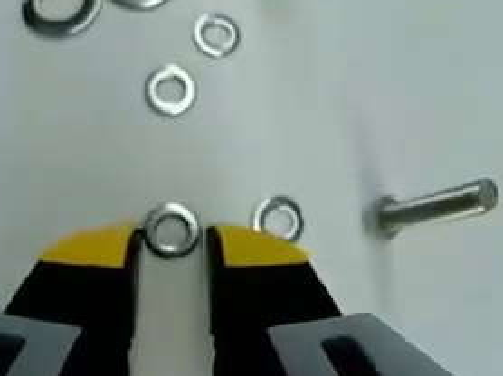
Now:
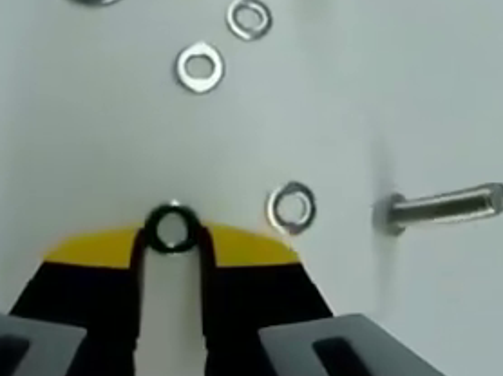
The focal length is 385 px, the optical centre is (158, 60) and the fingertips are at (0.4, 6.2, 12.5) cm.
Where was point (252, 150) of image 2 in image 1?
[234, 166]
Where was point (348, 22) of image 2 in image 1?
[319, 27]
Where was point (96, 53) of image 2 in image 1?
[68, 82]
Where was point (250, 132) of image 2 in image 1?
[229, 149]
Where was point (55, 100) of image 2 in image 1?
[31, 134]
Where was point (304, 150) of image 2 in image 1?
[288, 162]
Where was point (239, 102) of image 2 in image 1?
[215, 120]
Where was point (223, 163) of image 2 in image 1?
[205, 183]
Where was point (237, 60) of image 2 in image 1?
[209, 79]
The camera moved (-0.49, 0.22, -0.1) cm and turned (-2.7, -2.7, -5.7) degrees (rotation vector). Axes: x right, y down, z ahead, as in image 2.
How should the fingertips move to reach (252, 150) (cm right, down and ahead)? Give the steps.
In image 1: (234, 166)
Lens distortion: too large to triangulate
Depth: about 13.5 cm
Right of the camera: about 3.4 cm
Down from the camera: about 3.3 cm
From the fingertips = (right, down, depth) - fingertips = (3.4, 3.3, 13.5) - (0.4, 6.2, 12.5) = (3.0, -2.9, 1.0) cm
Between the fingers? no
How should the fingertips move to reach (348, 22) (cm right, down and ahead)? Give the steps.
In image 1: (319, 27)
Lens distortion: too large to triangulate
Depth: about 15.6 cm
Right of the camera: about 8.4 cm
Down from the camera: about -1.7 cm
From the fingertips = (right, down, depth) - fingertips = (8.4, -1.7, 15.6) - (0.4, 6.2, 12.5) = (8.0, -7.9, 3.1) cm
Between the fingers? no
